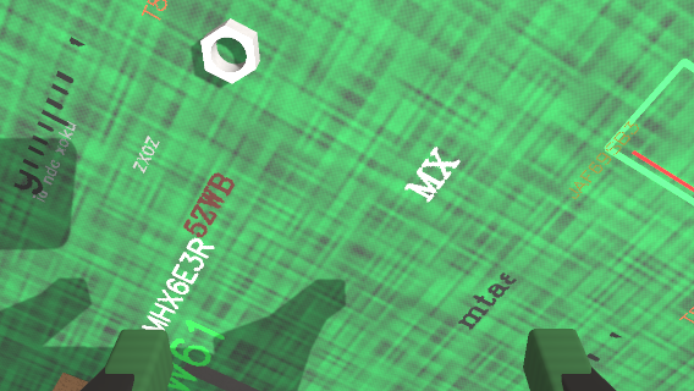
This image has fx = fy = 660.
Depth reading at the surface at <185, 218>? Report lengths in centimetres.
Approximately 20 cm.
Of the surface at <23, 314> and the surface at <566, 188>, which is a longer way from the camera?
I think the surface at <23, 314>.
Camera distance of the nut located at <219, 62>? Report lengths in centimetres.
It's roughly 17 cm from the lens.
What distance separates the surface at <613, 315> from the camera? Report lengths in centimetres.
Looks like 21 cm.
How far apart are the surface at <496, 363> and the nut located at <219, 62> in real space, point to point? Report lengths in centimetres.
Around 13 cm, point to point.
